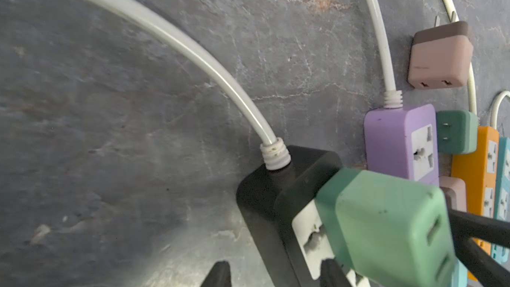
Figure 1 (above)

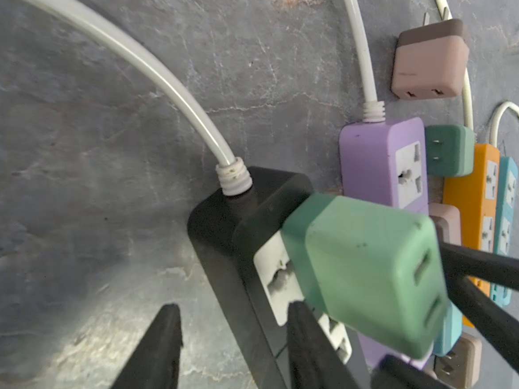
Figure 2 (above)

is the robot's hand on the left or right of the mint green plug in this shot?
Left.
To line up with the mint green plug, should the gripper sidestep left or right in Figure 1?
Right.
